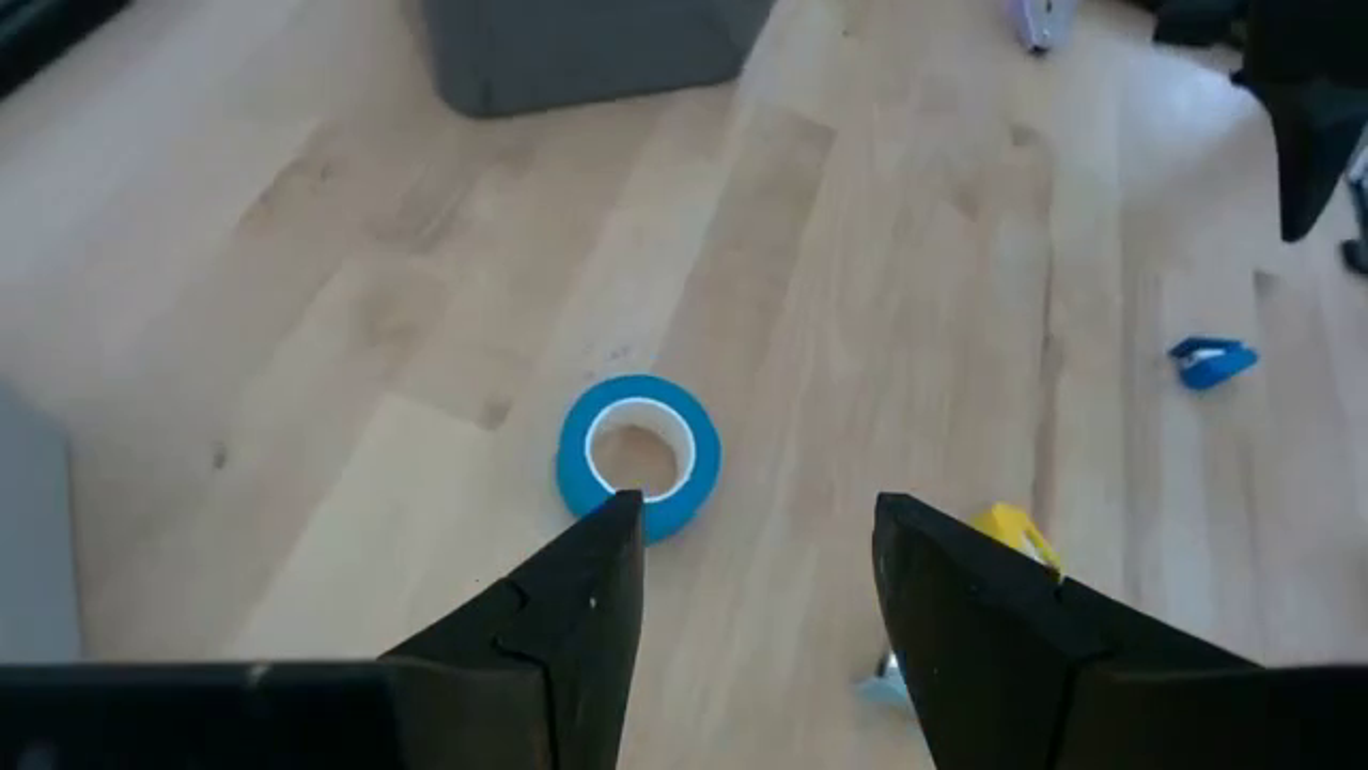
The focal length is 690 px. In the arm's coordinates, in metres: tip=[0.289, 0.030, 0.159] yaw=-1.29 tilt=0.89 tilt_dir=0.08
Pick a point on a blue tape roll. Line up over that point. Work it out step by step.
Blue tape roll: pixel (638, 398)
Where the gripper would land: (611, 666)
Offset right in the image ≈ 0.001 m
Offset up in the image ≈ 0.094 m
Image right, in the arm's axes = (cos(yaw), sin(yaw)) = (cos(-1.29), sin(-1.29)) = (0.277, -0.961)
Image up, in the arm's axes = (-sin(yaw), cos(yaw)) = (0.961, 0.277)
Move = offset right × image right + offset up × image up = 0.001 × (0.277, -0.961) + 0.094 × (0.961, 0.277) = (0.091, 0.025) m
Target = tip + move = (0.289, 0.030) + (0.091, 0.025) = (0.380, 0.055) m
Distance to move = √(0.091² + 0.025²) = 0.094 m
Lined up before moving (within 0.02 m)? 0.094 ≥ 0.02, so no
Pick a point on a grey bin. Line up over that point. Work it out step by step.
Grey bin: pixel (529, 54)
Where the gripper would land: (611, 666)
Offset right in the image ≈ -0.061 m
Offset up in the image ≈ 0.260 m
Image right, in the arm's axes = (cos(yaw), sin(yaw)) = (cos(-1.29), sin(-1.29)) = (0.277, -0.961)
Image up, in the arm's axes = (-sin(yaw), cos(yaw)) = (0.961, 0.277)
Move = offset right × image right + offset up × image up = -0.061 × (0.277, -0.961) + 0.260 × (0.961, 0.277) = (0.233, 0.131) m
Target = tip + move = (0.289, 0.030) + (0.233, 0.131) = (0.522, 0.161) m
Distance to move = √(0.233² + 0.131²) = 0.267 m
Lined up before moving (within 0.02 m)? 0.267 ≥ 0.02, so no
